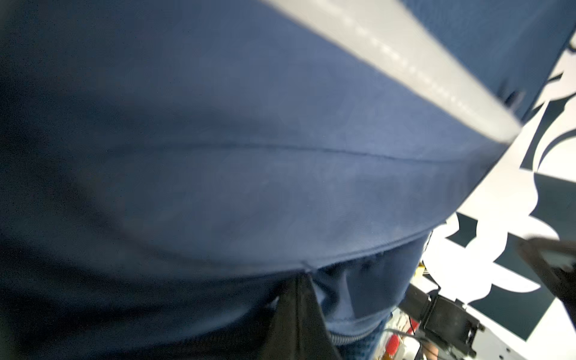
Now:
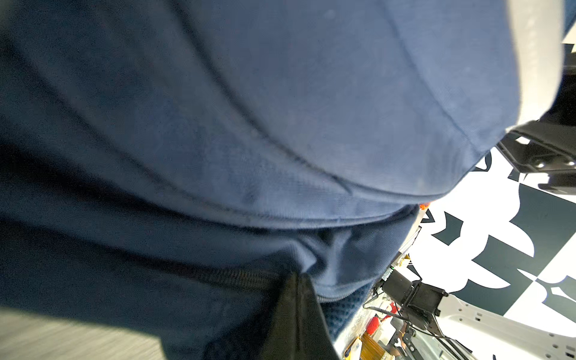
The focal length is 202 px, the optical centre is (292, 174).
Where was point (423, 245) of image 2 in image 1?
[437, 250]
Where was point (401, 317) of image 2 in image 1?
[420, 337]
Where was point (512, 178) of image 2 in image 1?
[524, 167]
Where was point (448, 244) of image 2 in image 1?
[464, 246]
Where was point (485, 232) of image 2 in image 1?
[503, 229]
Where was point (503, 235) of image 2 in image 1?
[523, 231]
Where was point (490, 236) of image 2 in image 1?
[509, 233]
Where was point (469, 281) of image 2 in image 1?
[493, 286]
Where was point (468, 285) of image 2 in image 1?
[492, 291]
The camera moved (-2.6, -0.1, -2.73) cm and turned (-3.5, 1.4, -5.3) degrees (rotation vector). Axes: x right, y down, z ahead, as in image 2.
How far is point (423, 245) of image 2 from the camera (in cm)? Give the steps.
Same point in image 1: (437, 250)
Lens distortion: small
Without the rotation = (437, 250) rotated by (3.5, -1.4, 5.3) degrees = (420, 247)
Disparity in x = 420 - 423 = -3 px, too small to triangulate
Depth by eye ≈ 75.5 cm
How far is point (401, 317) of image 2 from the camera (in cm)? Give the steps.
Same point in image 1: (420, 337)
Lens distortion: small, but non-square pixels can throw off triangulation
Depth by eye ≈ 49.0 cm
